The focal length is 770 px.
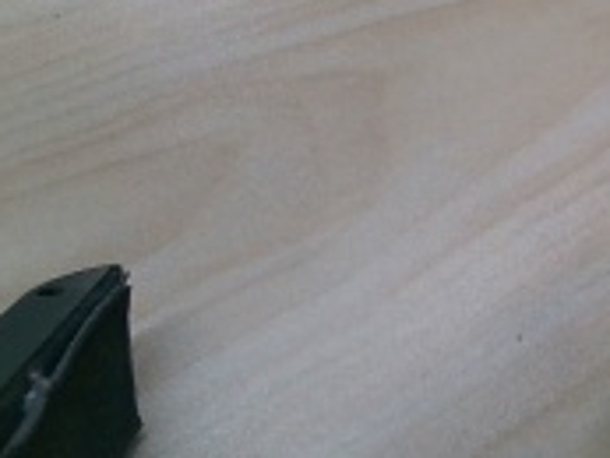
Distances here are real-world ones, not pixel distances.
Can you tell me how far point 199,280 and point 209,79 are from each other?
3.8cm

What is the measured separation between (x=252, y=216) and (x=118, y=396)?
1.55 inches

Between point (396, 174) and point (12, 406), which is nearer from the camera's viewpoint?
point (12, 406)

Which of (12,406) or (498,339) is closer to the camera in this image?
(12,406)

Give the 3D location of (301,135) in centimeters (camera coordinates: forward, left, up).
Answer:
(12.9, 0.0, 1.6)

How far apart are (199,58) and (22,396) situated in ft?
0.266

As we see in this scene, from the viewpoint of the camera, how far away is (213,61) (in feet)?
0.446

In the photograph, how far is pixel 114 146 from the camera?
126 mm

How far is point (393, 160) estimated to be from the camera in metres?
0.128

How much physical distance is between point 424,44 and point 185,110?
0.045 metres

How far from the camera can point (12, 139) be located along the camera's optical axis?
4.95 inches

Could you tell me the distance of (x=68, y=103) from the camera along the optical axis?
0.130 meters

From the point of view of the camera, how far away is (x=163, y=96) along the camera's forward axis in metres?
0.132

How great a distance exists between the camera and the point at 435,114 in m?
0.133

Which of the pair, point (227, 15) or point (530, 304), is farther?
point (227, 15)

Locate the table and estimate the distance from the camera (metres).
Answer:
(333, 65), 0.137 metres

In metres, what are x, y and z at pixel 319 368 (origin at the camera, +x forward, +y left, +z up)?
(0.111, -0.002, -0.020)

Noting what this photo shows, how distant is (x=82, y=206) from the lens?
0.396 ft
